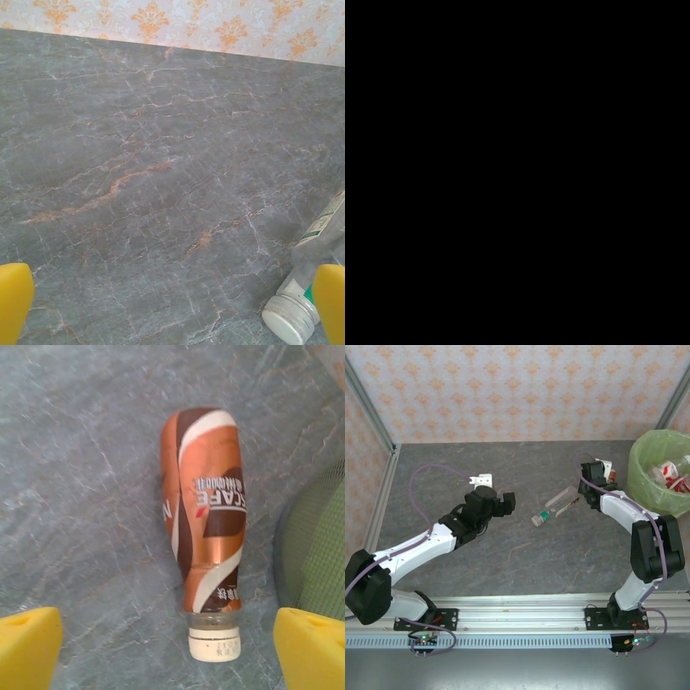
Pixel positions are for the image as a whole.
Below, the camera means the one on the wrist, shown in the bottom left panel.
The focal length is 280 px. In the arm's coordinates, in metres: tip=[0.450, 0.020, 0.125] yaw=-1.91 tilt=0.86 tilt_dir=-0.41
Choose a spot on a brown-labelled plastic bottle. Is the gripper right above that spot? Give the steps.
Brown-labelled plastic bottle: at (204, 518)
Spot straight below the gripper: (155, 629)
Offset right in the picture ≈ 0.026 m
Offset up in the picture ≈ 0.061 m
Picture right, in the arm's axes = (cos(yaw), sin(yaw)) = (cos(-1.91), sin(-1.91)) = (-0.333, -0.943)
Picture up, in the arm's axes = (-sin(yaw), cos(yaw)) = (0.943, -0.333)
Move = offset right × picture right + offset up × picture up = 0.026 × (-0.333, -0.943) + 0.061 × (0.943, -0.333) = (0.049, -0.045) m
Target = tip + move = (0.450, 0.020) + (0.049, -0.045) = (0.499, -0.025) m
Length of the move = √(0.049² + (-0.045)²) = 0.067 m
Lined up (within 0.02 m)? 0.067 ≥ 0.02, so no
